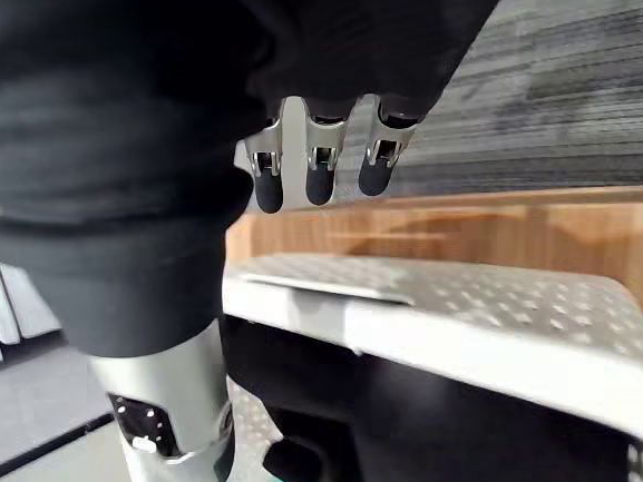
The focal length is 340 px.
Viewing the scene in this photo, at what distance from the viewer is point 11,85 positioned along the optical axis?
0.111ft

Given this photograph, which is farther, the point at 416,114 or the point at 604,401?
the point at 416,114

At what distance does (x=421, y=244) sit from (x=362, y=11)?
0.418ft

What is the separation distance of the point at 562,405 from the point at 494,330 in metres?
0.019

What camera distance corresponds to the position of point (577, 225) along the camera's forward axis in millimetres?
101

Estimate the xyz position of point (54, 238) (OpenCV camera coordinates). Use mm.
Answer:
(-35, 0, 43)

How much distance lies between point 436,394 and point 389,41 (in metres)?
0.094

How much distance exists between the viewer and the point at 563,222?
10.3cm

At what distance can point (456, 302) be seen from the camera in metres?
0.096

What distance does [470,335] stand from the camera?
80mm

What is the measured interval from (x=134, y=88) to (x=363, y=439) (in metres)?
0.116

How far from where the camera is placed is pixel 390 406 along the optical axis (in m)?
0.108

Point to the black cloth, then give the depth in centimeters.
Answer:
(430,429), 10.2 centimeters

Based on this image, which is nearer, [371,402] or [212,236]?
[212,236]

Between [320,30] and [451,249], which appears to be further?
[451,249]

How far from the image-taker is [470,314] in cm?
8.8

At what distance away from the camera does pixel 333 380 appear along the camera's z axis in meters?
0.125

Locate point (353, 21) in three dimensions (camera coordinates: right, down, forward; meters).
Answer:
(0.004, -0.030, 0.047)
